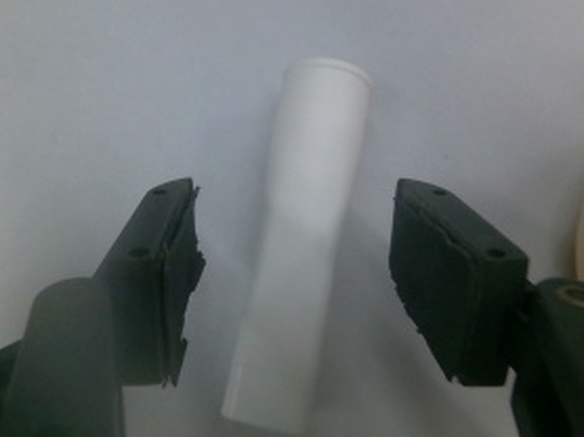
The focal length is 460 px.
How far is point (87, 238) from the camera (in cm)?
13.3
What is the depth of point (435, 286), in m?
0.080
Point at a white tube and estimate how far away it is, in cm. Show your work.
Pixel: (324, 108)
Opposite edges: (264, 238), (334, 250)
Size in the image = √((334 − 264)² + (250 − 238)²) = 71 px
Real size ≈ 1.7 cm
Depth = focal length × real size / size in the image = 460 × 1.7 / 71 = 11.0 cm
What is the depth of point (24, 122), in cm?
14.3
